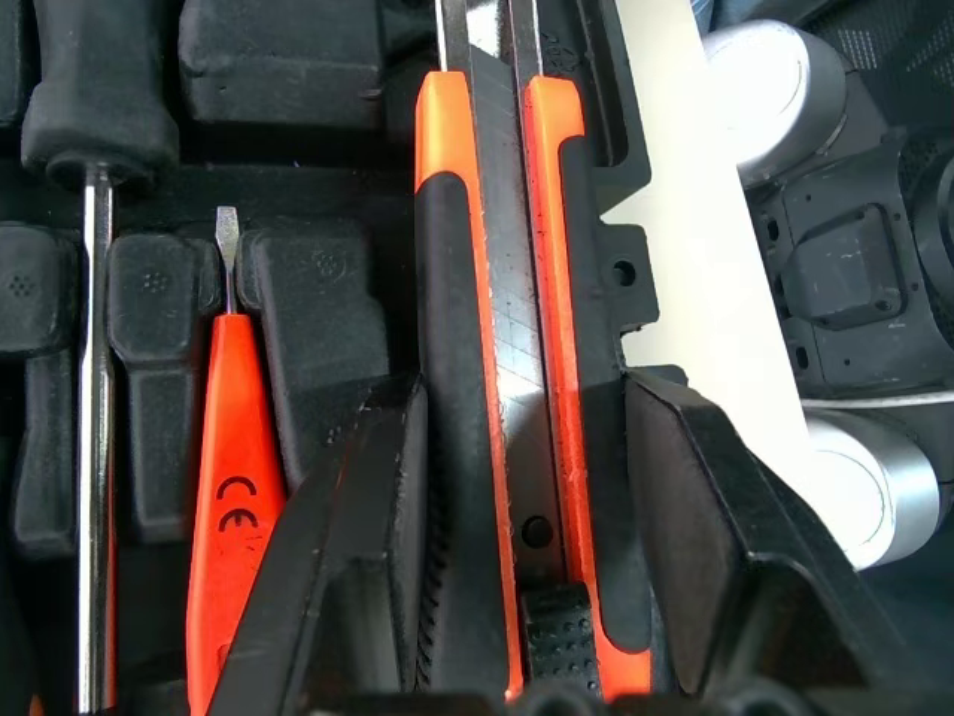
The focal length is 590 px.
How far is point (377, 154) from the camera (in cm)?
11.2
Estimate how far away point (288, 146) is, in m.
0.108
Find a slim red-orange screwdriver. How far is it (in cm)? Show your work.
Position in the image: (240, 500)
Edges: (201, 460), (277, 466)
Size in pixels = √((277 - 201)² + (466 - 460)²) = 76 px
Actual size ≈ 1.1 cm
Depth = focal length · actual size / size in pixels = 590 · 1.1 / 76 = 8.5 cm
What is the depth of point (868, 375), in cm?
31.1
